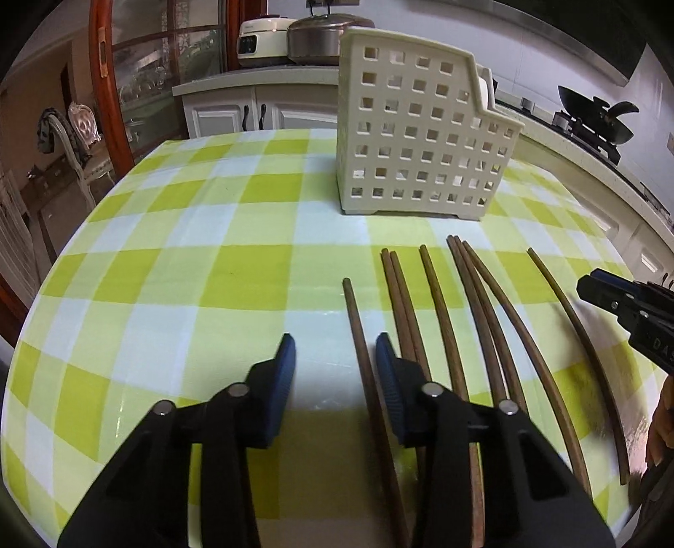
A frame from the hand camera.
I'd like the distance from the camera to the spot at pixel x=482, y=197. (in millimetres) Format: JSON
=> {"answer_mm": 202}
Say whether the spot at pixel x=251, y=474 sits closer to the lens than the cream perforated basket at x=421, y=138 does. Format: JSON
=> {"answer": true}
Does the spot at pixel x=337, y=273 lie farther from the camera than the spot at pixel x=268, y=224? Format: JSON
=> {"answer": false}
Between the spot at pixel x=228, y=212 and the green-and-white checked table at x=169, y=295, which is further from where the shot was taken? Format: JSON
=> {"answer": "spot at pixel x=228, y=212"}
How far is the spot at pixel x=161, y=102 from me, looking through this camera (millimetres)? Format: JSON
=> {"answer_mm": 725}
